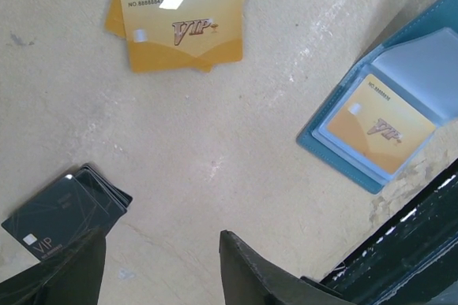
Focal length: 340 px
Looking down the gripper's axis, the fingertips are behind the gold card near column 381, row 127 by 0.142 meters.
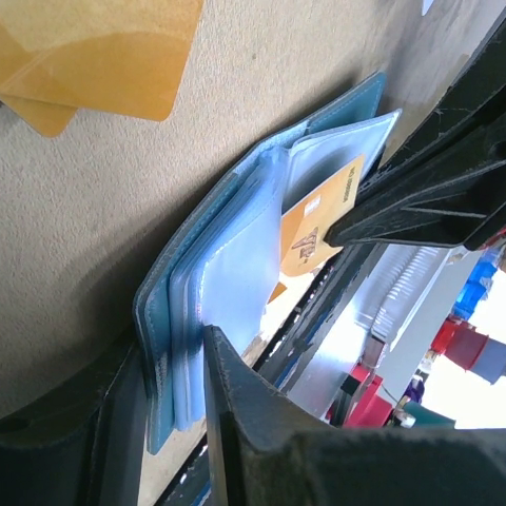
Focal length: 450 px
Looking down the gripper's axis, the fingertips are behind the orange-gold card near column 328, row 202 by 0.066 meters.
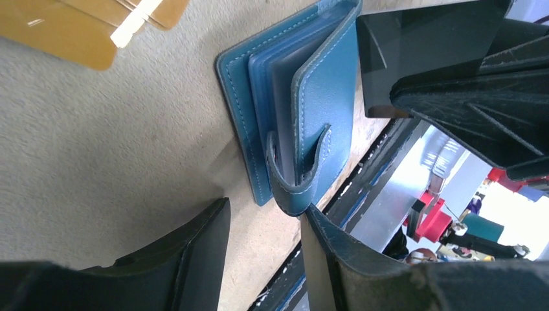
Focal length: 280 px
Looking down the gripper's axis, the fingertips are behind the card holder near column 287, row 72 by 0.015 meters.
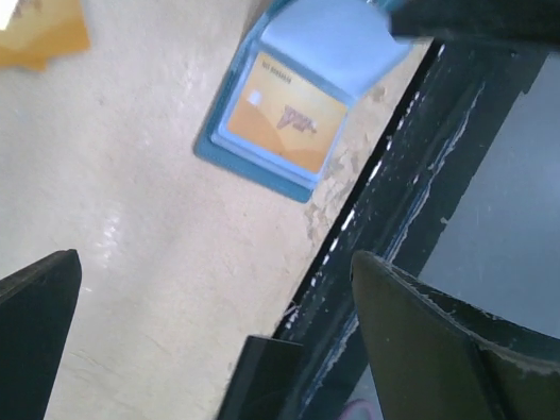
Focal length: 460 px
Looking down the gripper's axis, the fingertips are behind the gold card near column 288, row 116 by 0.158 meters.
